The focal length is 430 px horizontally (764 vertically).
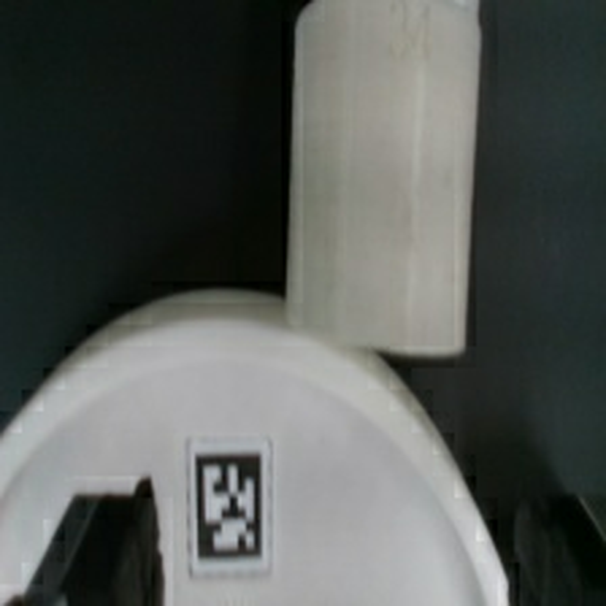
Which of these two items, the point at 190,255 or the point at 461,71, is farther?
the point at 190,255

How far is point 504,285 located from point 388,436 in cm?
4.7

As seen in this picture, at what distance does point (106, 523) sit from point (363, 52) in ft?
0.225

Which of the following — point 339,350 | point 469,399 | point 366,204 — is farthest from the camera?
point 469,399

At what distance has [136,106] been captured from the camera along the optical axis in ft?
0.392

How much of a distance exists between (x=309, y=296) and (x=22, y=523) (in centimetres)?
9.6

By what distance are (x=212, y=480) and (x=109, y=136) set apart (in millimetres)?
63

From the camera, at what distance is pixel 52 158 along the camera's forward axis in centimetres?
12.0

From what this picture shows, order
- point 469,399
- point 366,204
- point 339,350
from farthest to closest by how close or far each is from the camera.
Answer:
point 469,399 > point 339,350 > point 366,204

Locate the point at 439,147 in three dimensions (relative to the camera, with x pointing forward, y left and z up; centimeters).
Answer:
(8.7, -2.7, 1.7)

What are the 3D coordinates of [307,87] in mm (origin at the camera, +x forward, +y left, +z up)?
(94, 0, 26)

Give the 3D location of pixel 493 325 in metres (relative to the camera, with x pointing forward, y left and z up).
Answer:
(0.134, -0.058, -0.005)

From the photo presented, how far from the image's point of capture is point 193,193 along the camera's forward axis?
12.3 centimetres

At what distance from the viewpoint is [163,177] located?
0.401ft

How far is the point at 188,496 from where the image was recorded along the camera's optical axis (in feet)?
0.422

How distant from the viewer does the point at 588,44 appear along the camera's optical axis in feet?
0.412

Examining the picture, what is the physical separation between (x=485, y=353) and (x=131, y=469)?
0.360 feet

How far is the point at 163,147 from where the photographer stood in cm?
12.1

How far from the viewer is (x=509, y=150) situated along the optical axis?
128 mm

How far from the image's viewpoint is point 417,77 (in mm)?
84

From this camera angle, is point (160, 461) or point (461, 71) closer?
point (461, 71)

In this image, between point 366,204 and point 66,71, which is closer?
point 366,204
